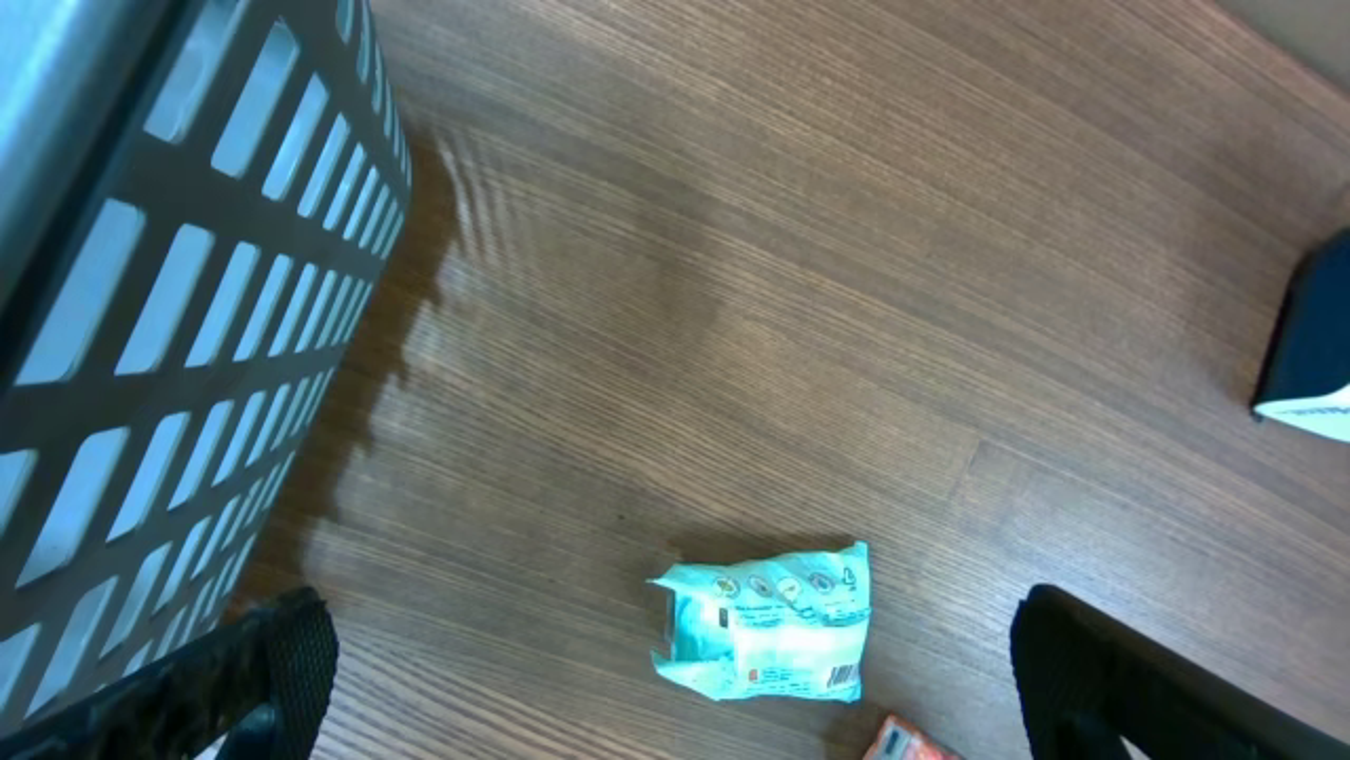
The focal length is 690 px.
<question>Give me the width of the teal packet at pixel [766, 625], please. In m, please.</question>
<answer>It measures about 0.062 m.</answer>
